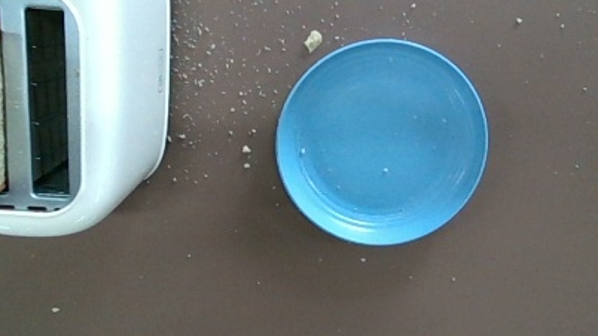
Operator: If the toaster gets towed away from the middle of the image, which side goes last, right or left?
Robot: right
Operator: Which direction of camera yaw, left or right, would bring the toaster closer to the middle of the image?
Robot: left
